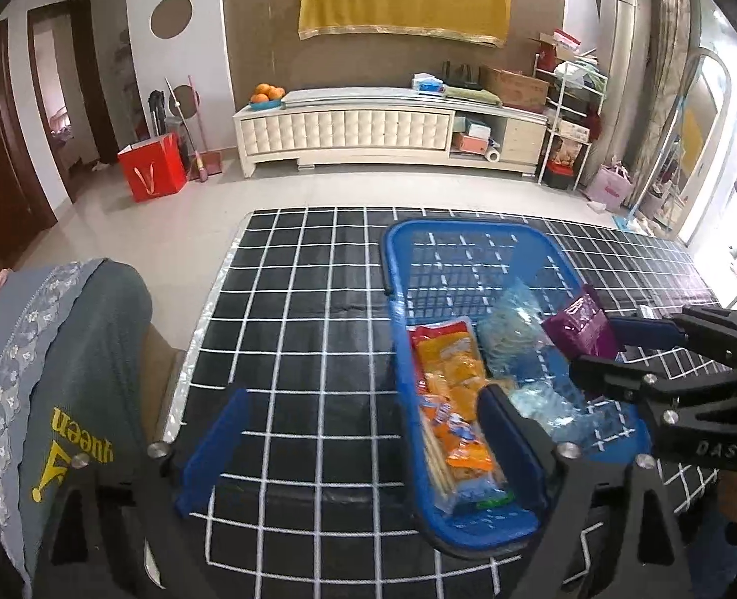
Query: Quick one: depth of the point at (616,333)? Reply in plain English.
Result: In this image, the depth of the point at (616,333) is roughly 14.9 centimetres.
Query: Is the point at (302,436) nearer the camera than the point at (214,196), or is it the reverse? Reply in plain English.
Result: Between the point at (302,436) and the point at (214,196), the lens is nearest to the point at (302,436).
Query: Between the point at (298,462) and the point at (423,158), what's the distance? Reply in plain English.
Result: In the real scene, the point at (298,462) and the point at (423,158) are separated by 164.3 centimetres, point to point.
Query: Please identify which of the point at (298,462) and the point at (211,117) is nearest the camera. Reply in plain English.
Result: The nearer to the camera, of the point at (298,462) and the point at (211,117), is the point at (298,462).
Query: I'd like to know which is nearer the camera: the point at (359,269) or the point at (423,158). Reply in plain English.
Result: Between the point at (359,269) and the point at (423,158), the one that comes first in depth is the point at (359,269).
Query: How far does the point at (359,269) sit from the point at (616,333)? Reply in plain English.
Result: Straight-line distance, the point at (616,333) to the point at (359,269): 32.8 centimetres.
